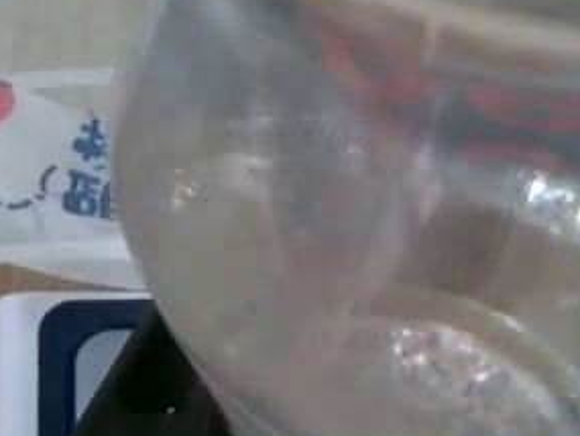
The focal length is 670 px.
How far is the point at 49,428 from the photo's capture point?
21.8 centimetres

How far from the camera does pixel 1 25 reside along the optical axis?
32.2cm

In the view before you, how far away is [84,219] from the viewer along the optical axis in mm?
298

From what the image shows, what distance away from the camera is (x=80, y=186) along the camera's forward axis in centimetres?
30.7

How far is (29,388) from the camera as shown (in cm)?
22.1

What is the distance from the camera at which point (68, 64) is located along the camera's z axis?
0.332 m

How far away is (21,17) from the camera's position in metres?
0.328

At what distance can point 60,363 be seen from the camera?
0.742 ft

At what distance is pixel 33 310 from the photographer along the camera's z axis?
0.229 m

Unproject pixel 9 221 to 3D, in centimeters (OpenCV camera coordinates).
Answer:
(-8.8, 0.1, 21.9)

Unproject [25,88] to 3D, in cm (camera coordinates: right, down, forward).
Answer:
(-11.8, -5.8, 31.4)
